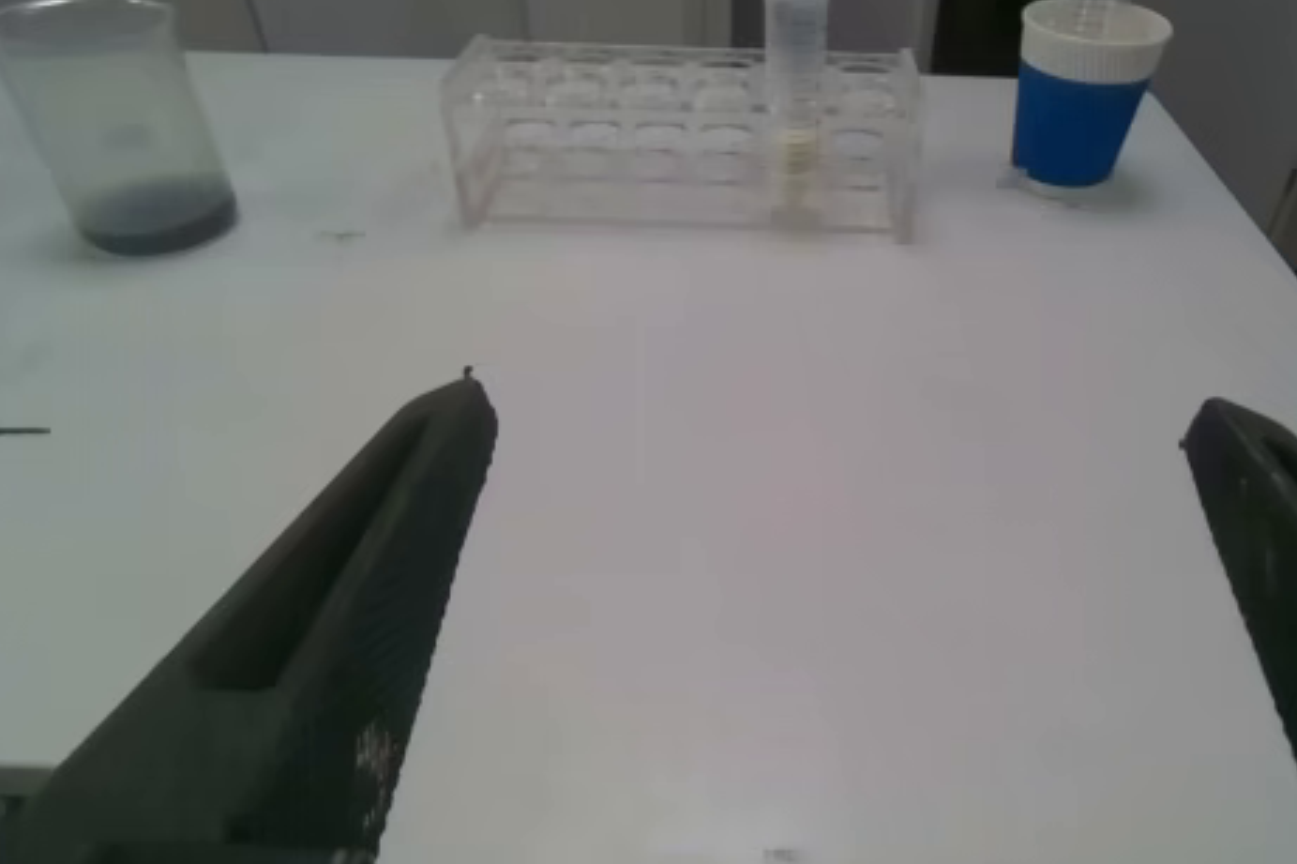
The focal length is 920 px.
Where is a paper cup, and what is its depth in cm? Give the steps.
Position in the image: (1087, 74)
Opposite edges: (1020, 91), (1140, 99)
Size in the image = sqrt((1140 - 1020)^2 + (99 - 91)^2) = 120 px
Physical size: about 6.3 cm
Depth = focal length * physical size / size in the image = 920 * 6.3 / 120 = 48.3 cm
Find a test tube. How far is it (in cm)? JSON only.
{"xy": [791, 170], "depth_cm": 46.5}
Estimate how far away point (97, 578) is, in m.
0.304
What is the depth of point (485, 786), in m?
0.254
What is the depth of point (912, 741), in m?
0.266
